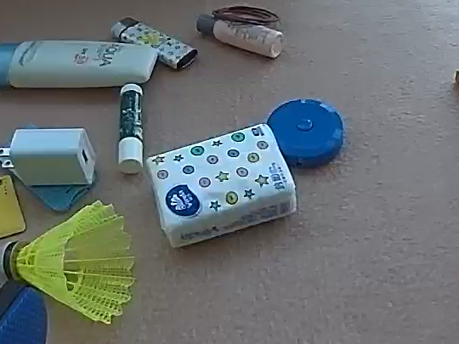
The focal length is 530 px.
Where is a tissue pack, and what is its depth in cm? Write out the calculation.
Pixel: (224, 185)
Edges: (155, 204), (288, 166)
Size in pixels = √((288 − 155)² + (204 − 166)²) = 138 px
True size ≈ 7.4 cm
Distance = focal length × true size / size in pixels = 530 × 7.4 / 138 = 28.4 cm
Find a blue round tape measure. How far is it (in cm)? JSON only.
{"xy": [305, 130], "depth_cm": 32.2}
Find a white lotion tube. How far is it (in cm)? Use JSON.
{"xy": [71, 64], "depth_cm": 36.1}
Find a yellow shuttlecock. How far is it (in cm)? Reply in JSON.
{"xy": [84, 264], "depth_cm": 25.1}
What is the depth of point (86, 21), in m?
0.44
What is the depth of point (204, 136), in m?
0.34
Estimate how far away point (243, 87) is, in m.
0.37
